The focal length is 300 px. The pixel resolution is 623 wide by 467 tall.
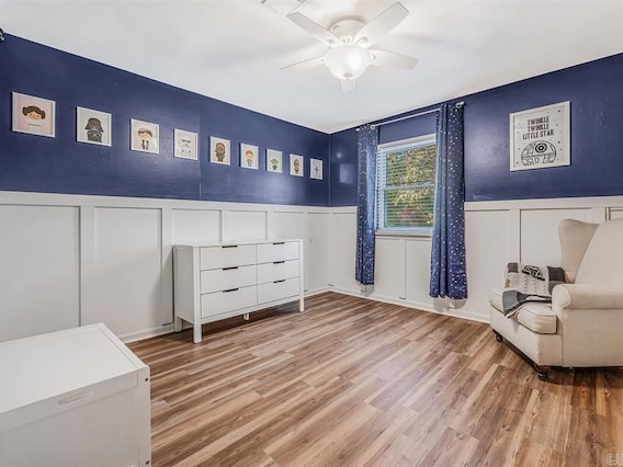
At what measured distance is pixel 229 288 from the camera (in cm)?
289

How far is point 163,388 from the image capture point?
6.28ft

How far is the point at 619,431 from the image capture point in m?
1.40

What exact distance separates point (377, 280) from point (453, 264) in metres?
1.08

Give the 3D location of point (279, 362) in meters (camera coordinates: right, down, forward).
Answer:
(-0.23, 0.95, 2.25)

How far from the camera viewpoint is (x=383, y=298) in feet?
12.8

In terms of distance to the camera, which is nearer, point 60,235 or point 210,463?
point 210,463

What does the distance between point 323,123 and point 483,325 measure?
122 inches

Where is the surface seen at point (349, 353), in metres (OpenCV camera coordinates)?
(0.30, 0.95, 2.38)

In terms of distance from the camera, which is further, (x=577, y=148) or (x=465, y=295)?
(x=465, y=295)

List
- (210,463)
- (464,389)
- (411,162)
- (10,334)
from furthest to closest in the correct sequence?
(411,162) > (10,334) > (464,389) > (210,463)

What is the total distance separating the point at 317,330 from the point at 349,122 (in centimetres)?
273

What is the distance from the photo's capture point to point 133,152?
2.74m

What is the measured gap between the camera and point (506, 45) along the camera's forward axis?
220cm

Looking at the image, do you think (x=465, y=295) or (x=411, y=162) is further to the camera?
(x=411, y=162)

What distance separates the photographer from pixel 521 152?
2.80 metres

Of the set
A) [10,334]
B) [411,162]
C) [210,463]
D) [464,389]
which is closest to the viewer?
[210,463]

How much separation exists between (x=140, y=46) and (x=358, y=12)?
64.2 inches

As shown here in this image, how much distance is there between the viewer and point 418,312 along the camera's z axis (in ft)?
11.2

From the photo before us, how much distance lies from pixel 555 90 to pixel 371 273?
2.63 m

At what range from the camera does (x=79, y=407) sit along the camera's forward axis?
106cm

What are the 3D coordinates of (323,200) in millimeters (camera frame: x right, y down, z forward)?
(182, -500, 4512)

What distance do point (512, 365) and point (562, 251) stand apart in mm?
1069
